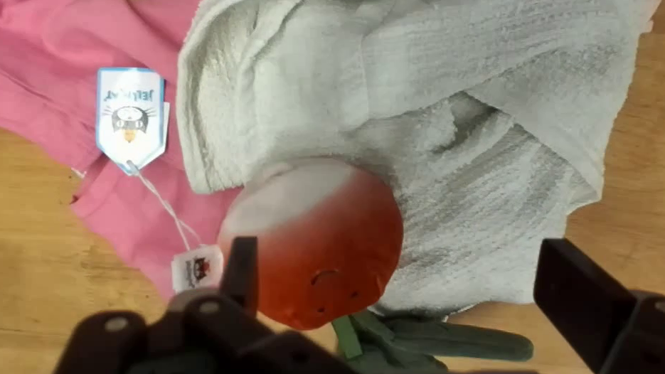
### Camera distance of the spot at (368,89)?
221 millimeters.

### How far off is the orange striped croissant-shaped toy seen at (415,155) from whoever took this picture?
Can't see any orange striped croissant-shaped toy.

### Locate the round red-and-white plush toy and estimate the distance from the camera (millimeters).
(316,242), 208 millimeters

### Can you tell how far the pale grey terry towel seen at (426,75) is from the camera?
219 millimeters.

